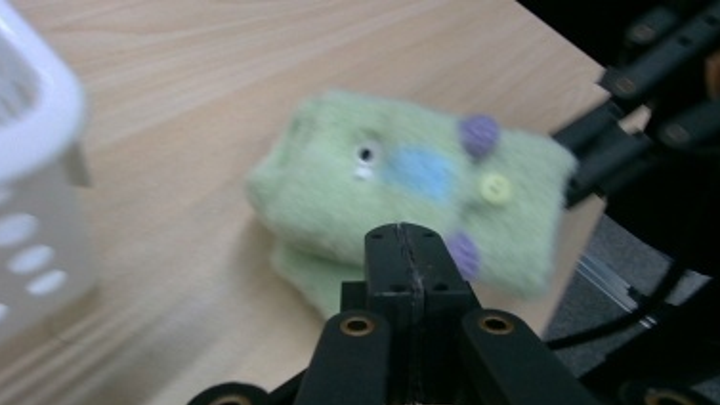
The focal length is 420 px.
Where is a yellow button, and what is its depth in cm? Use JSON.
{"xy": [493, 186], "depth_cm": 13.6}
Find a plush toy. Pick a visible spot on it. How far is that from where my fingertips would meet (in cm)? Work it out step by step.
Where the fingertips would meet: pixel (402, 256), depth ≈ 11.4 cm
Plush toy: pixel (377, 161), depth ≈ 14.0 cm
Ahead = object depth - fingertip depth = 14.0 - 11.4 = 2.6 cm
Right of the fingertips ≈ -0.6 cm
Down from the fingertips ≈ -3.0 cm
Total distance = √(ahead² + right² + down²) = √(2.6² + (-0.6)² + (-3.0)²) = 4.0 cm
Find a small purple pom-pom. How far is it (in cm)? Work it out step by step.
Pixel: (480, 128)
Edges: (479, 115), (479, 159)
Apparent size = 159 - 115 = 44 px
Physical size ≈ 1.6 cm
Distance = focal length · physical size / apparent size = 420 · 1.6 / 44 = 15.3 cm
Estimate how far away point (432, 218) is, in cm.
12.4
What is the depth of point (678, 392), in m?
0.056
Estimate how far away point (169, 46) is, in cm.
20.9
